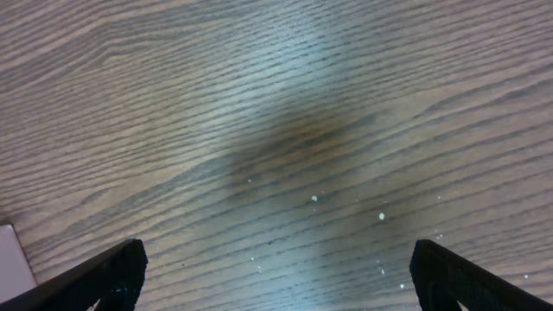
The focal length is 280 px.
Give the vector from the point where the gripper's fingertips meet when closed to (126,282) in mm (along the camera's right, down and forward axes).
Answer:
(-45, 5, -9)

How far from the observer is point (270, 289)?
0.199 metres

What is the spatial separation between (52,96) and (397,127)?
8.95 inches

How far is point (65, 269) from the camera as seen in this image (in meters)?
0.210

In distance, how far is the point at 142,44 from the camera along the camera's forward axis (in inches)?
6.96

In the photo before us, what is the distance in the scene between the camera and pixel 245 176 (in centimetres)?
18.6

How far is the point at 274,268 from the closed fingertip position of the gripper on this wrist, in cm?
11.0

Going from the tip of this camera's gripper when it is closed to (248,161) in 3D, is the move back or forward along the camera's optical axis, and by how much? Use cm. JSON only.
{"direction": "forward", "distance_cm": 8.9}

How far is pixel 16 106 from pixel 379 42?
0.797ft

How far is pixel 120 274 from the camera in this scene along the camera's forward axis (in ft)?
0.271

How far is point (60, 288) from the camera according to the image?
0.062 meters

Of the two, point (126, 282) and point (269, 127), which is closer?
point (126, 282)

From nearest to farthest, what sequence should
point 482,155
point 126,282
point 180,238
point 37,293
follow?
1. point 37,293
2. point 126,282
3. point 482,155
4. point 180,238

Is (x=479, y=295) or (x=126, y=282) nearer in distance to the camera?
(x=479, y=295)

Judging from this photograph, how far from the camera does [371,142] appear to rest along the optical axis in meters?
0.175

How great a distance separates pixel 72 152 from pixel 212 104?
0.351 feet

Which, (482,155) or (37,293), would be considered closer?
(37,293)

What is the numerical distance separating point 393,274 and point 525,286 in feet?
0.277

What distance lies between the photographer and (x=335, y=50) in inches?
6.61

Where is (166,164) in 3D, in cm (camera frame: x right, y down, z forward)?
(-7.3, 0.7, 18.9)

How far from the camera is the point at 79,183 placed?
0.197 m

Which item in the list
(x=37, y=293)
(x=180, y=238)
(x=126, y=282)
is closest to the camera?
(x=37, y=293)

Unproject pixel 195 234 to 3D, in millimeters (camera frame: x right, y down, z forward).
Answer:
(-55, 56, 196)

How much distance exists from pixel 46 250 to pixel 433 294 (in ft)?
0.835

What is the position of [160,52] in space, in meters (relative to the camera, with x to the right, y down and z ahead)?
(-0.072, -0.065, 0.177)

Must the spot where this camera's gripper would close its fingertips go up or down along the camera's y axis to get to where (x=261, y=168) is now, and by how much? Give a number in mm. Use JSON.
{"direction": "up", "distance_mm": 26}

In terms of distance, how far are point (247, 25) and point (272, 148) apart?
3.02 inches
